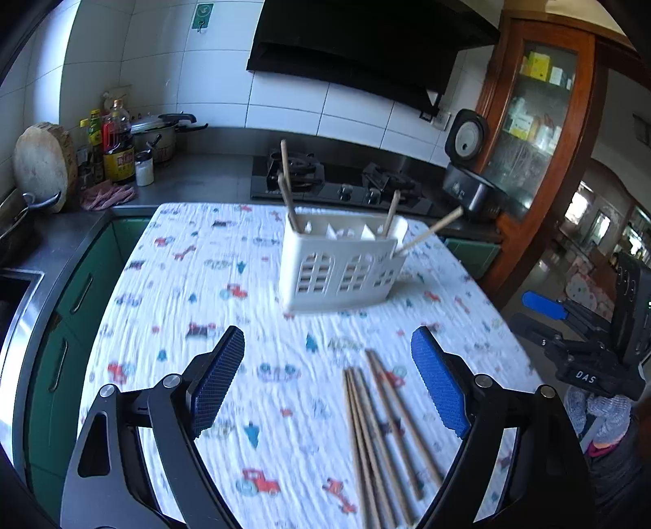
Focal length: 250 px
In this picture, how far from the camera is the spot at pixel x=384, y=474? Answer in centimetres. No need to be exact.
Roughly 21 cm from the viewpoint.
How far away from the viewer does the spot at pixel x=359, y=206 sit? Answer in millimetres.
Around 799 mm.
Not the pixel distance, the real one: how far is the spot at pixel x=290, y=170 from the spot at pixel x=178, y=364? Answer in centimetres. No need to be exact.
About 72 cm, straight-line.
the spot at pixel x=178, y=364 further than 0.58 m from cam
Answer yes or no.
No
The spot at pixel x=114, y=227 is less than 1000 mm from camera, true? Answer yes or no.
Yes
